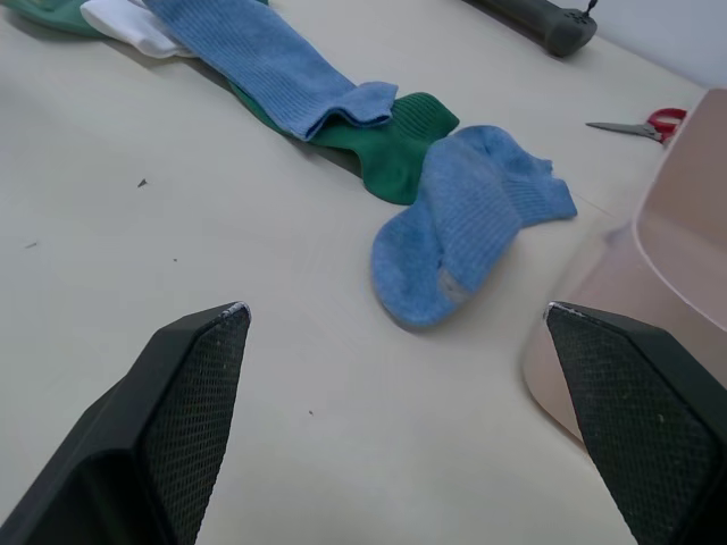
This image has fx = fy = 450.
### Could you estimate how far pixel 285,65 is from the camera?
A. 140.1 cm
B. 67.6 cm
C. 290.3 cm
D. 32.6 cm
D. 32.6 cm

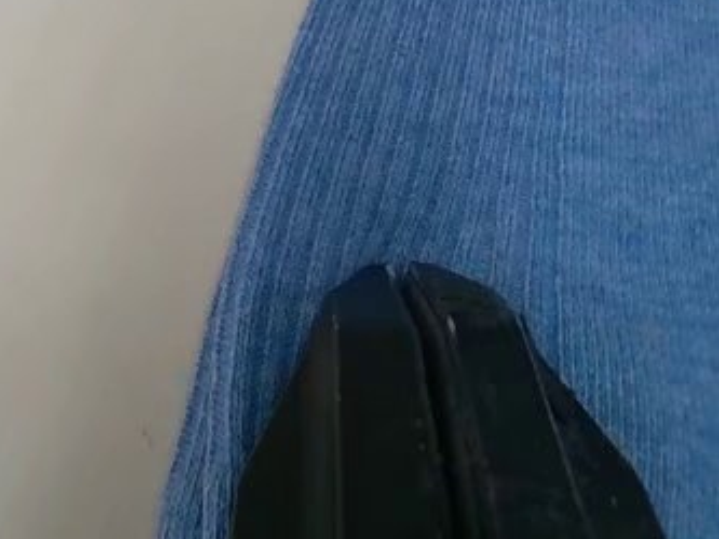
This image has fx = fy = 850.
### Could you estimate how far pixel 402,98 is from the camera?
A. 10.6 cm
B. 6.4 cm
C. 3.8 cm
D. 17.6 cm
A. 10.6 cm

